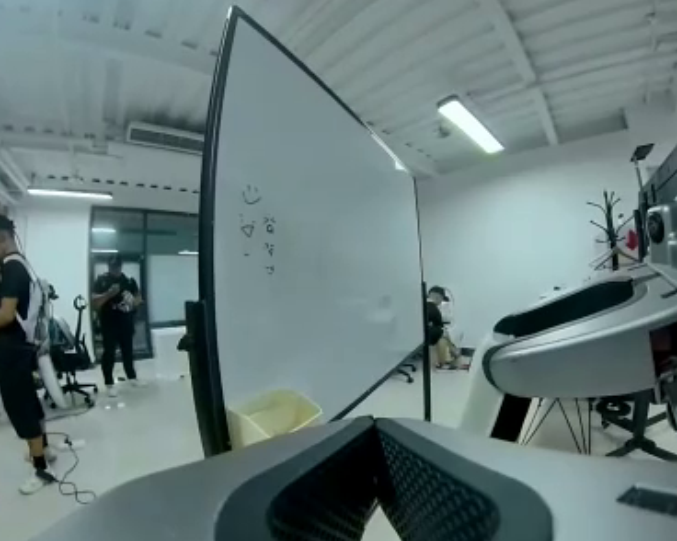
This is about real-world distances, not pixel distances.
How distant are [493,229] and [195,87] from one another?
3.79 m

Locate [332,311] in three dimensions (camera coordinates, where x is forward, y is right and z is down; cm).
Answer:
(67.4, -1.7, 10.1)

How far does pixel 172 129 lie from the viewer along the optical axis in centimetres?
252.8

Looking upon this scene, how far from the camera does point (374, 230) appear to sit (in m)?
0.94

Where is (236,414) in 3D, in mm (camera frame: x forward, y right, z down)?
(381, -156, 213)

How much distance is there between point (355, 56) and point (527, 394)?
8.682 ft

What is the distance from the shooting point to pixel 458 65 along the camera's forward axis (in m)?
1.98

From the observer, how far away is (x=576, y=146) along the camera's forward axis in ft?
8.76

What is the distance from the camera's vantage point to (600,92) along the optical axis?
1.80 m

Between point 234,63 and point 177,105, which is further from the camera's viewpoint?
point 177,105

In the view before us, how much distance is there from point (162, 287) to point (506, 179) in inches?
212.48

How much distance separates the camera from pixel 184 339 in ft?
1.20

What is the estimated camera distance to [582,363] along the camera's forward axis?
0.279 ft

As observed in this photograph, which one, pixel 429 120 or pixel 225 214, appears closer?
pixel 225 214

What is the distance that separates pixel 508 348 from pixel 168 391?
380.2cm

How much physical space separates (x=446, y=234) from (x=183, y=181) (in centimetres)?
415.6

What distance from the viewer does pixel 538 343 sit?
103mm

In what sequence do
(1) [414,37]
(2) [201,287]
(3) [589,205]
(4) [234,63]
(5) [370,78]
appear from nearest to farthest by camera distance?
(2) [201,287] < (4) [234,63] < (1) [414,37] < (5) [370,78] < (3) [589,205]

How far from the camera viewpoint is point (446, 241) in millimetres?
3839

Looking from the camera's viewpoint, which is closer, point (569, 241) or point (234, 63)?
point (234, 63)

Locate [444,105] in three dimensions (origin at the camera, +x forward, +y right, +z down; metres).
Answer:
(2.025, 0.853, -1.398)

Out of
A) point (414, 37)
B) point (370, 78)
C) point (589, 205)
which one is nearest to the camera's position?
point (414, 37)

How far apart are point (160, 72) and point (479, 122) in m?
2.84
